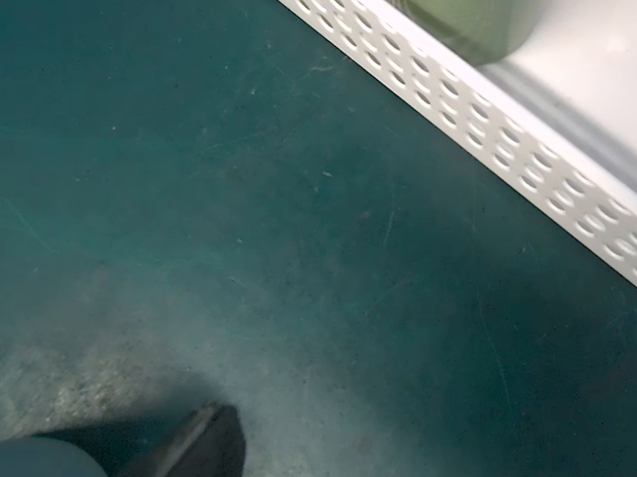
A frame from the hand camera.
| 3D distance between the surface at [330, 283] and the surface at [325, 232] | 2.2 cm |
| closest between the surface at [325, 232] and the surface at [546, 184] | the surface at [546, 184] |
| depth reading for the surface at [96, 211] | 26.0 cm |
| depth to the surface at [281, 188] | 24.7 cm |
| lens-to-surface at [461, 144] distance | 23.0 cm |
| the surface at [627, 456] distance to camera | 19.5 cm |
